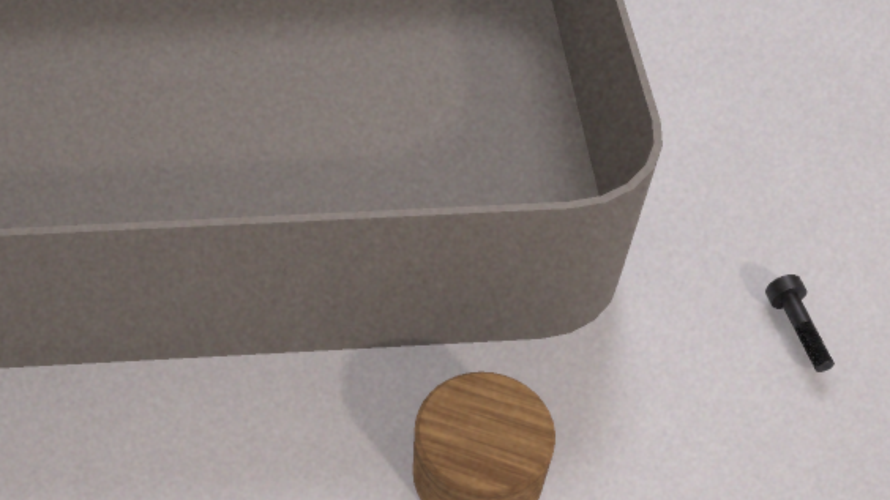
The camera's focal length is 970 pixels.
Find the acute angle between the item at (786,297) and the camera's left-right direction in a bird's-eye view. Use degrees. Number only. 77
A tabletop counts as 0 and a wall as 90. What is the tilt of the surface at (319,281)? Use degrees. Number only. 90
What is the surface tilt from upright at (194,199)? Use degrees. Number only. 90
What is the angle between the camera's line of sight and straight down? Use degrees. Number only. 39
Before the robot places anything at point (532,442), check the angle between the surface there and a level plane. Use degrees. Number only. 0
